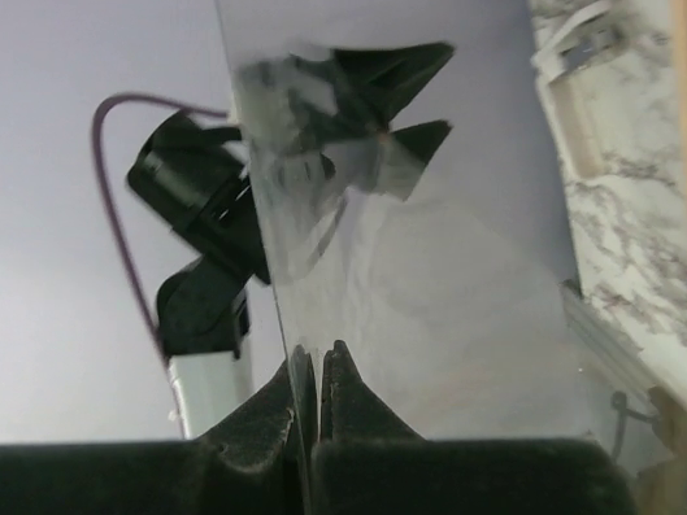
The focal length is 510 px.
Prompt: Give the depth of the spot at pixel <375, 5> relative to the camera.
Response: 0.513 m

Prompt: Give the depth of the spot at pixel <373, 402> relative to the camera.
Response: 0.092 m

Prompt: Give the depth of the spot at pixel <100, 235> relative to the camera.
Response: 0.577 m

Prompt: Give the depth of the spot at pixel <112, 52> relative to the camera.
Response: 0.505 m

